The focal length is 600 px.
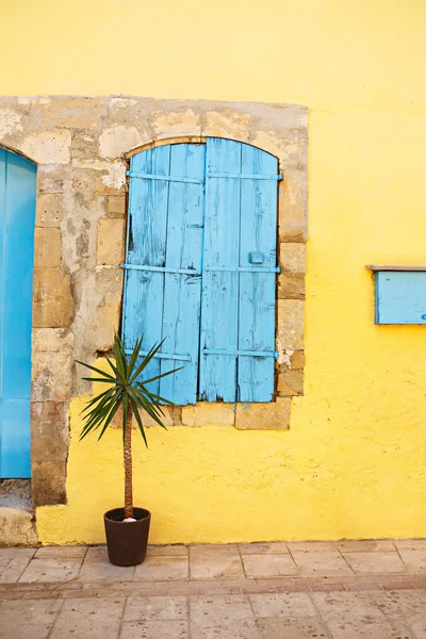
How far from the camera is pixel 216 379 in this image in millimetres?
4027

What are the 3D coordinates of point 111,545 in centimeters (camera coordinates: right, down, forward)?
(-62, 137, 360)

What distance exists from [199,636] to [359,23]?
13.2 ft

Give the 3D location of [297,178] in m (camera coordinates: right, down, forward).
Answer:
(0.59, -0.98, 4.12)

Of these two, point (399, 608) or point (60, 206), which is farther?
point (60, 206)

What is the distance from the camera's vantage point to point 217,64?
4.13 m

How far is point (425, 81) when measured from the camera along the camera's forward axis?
4250mm

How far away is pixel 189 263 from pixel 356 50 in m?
1.93

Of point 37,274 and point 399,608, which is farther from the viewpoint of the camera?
point 37,274

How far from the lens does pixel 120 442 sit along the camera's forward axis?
398cm

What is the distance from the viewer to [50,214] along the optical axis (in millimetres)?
3992

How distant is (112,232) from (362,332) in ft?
6.08

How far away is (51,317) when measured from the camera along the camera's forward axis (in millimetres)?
3973

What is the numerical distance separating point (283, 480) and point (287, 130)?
94.8 inches

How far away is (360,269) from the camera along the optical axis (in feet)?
13.6

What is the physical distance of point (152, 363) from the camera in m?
3.98

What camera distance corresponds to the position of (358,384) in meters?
4.14

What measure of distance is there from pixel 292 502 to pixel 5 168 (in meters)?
3.06

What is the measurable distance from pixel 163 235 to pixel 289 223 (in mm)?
868

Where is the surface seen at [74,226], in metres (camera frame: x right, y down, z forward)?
(-0.93, -0.63, 4.00)
